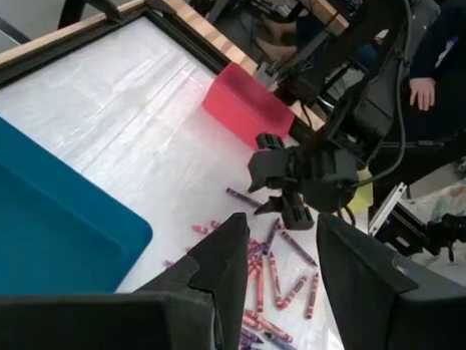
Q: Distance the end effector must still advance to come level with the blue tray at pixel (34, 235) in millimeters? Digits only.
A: 228
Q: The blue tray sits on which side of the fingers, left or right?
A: left
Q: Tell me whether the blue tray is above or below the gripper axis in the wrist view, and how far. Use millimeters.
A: down: 138
